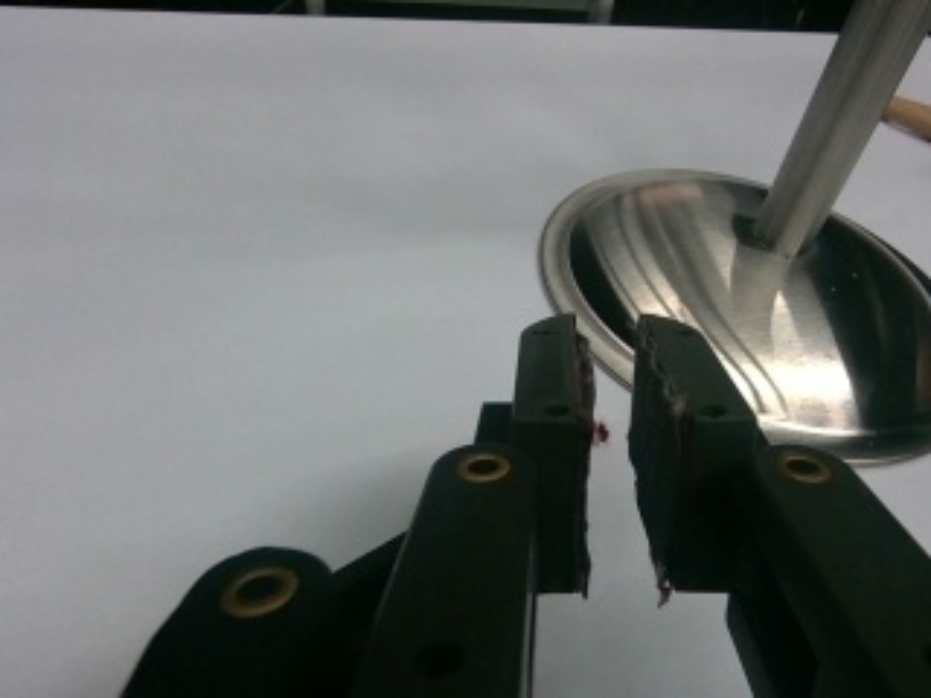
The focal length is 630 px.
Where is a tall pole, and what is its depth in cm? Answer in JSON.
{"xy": [839, 120], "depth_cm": 17.0}
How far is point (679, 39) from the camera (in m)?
0.405
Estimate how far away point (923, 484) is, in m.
0.164
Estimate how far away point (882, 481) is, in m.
0.162
